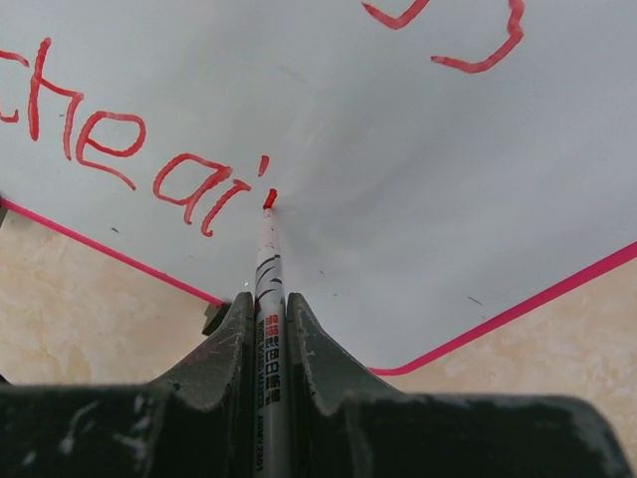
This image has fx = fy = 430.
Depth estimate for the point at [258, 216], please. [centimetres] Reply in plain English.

In this image, the depth of the point at [258, 216] is roughly 19.2 centimetres.

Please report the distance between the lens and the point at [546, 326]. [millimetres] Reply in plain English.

In this image, the depth of the point at [546, 326] is roughly 329 millimetres.

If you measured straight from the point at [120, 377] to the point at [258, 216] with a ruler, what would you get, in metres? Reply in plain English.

The distance separating the point at [120, 377] and the point at [258, 216] is roughly 0.175 metres.

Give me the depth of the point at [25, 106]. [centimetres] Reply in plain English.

The point at [25, 106] appears at a camera distance of 17.1 centimetres.

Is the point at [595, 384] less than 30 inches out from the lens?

yes

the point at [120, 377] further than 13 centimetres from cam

yes

